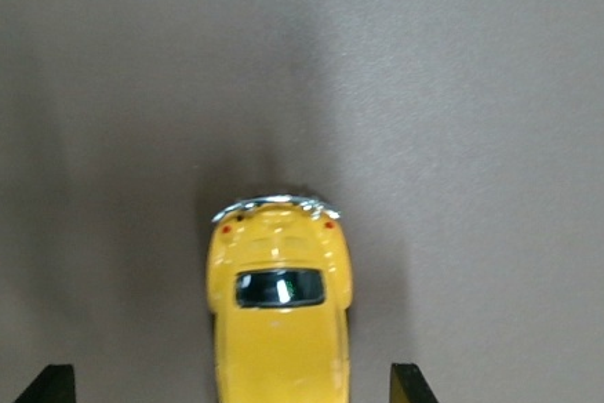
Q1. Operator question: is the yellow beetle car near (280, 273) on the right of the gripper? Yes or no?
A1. Yes

